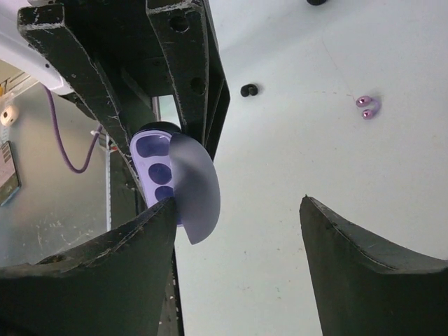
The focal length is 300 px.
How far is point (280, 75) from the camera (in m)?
0.461
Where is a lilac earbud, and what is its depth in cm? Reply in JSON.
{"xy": [366, 101], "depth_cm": 38.3}
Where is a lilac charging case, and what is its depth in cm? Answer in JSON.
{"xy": [172, 161], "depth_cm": 14.1}
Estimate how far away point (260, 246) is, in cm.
39.8
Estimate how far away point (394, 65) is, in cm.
39.0
